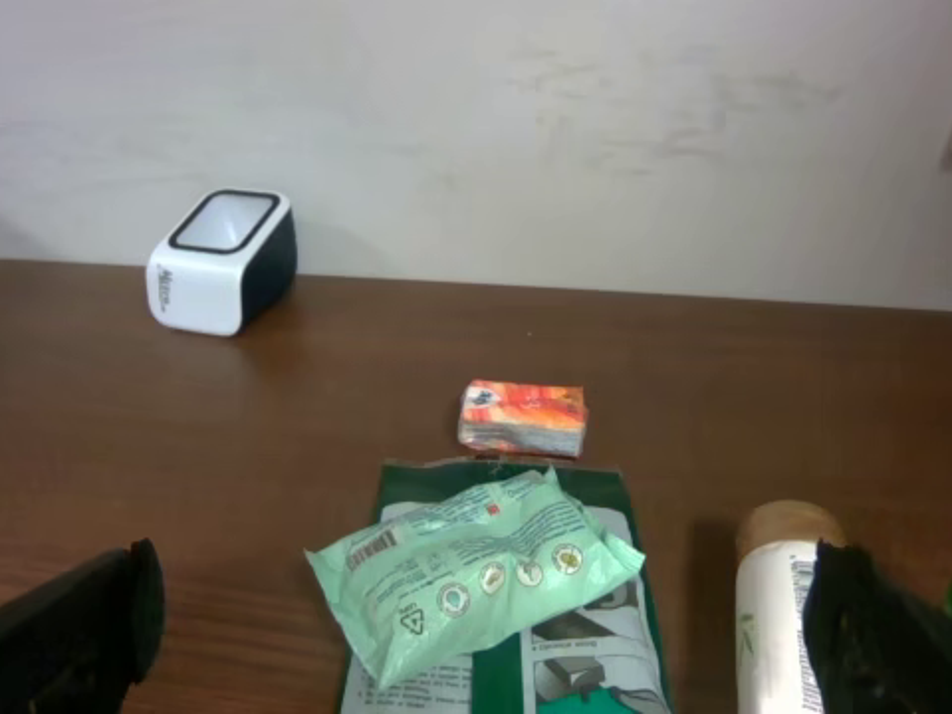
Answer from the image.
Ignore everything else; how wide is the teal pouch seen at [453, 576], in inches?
2.6 inches
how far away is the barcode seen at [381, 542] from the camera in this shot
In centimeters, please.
27.9 centimeters
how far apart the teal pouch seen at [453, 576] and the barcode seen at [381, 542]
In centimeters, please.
3.9 centimeters
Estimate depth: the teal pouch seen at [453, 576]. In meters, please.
0.256 meters
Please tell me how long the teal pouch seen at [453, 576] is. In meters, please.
0.115 meters
